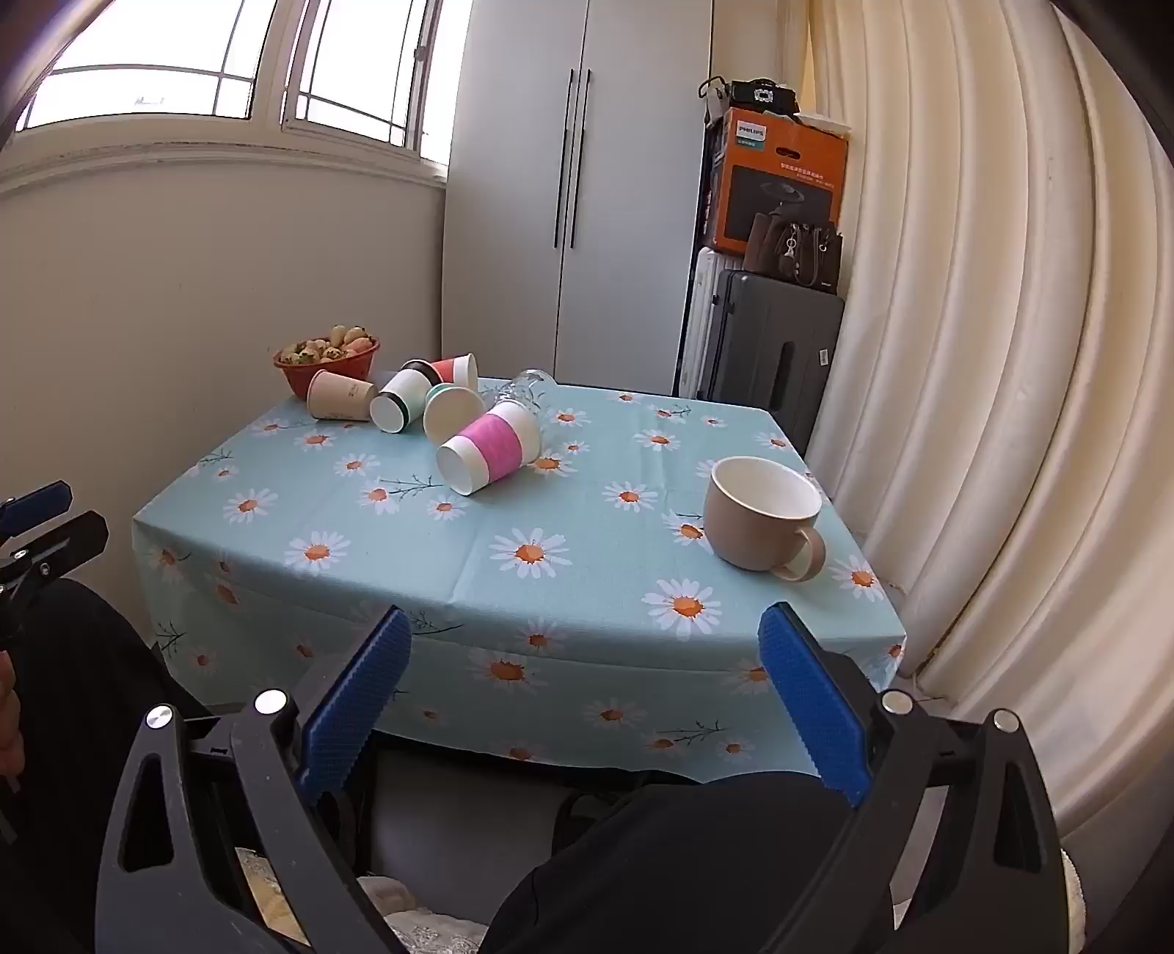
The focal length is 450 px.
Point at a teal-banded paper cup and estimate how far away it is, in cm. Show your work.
Location: (451, 410)
Opposite edges: (423, 429), (472, 389)
Size in the image = sqrt((472 - 423)**2 + (429 - 389)**2) = 63 px
Actual size ~ 7.0 cm
Depth = focal length * actual size / size in the image = 450 * 7.0 / 63 = 50.0 cm
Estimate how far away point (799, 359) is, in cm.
121.7
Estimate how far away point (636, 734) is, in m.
0.37
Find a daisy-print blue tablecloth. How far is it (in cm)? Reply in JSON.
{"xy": [469, 557], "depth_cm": 35.5}
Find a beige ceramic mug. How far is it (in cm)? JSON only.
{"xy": [763, 521], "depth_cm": 32.0}
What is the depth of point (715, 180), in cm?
126.9
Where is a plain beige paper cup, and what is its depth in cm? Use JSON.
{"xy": [338, 396], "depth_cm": 52.6}
